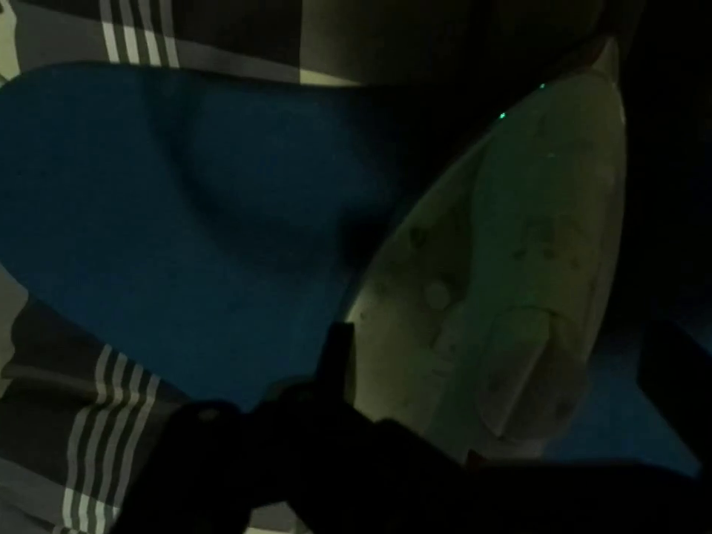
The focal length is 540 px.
Of the iron @ x=544, y=245 and the point at x=353, y=173, the one with the larger depth is the point at x=353, y=173.
The estimated distance from the point at x=442, y=69 to the iron @ x=544, y=245 is 12.7 centimetres.
Of the point at x=145, y=425 and the point at x=442, y=69, the camera is farther from the point at x=145, y=425.
The photo places the point at x=349, y=260 at a depth of 27.2 centimetres.
The photo places the point at x=469, y=408 at a depth of 15.0 centimetres.
The camera is separated from the point at x=78, y=480 by 34.9 centimetres.
The vector from the point at x=469, y=408 to the point at x=73, y=407 has a length of 28.0 centimetres.
